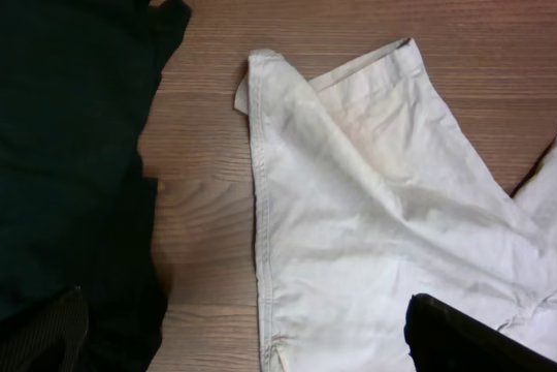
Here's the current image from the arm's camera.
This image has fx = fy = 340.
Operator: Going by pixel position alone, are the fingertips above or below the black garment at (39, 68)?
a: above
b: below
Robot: b
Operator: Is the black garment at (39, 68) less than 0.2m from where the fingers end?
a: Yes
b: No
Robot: b
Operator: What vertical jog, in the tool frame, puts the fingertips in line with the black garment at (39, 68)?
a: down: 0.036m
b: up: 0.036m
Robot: b
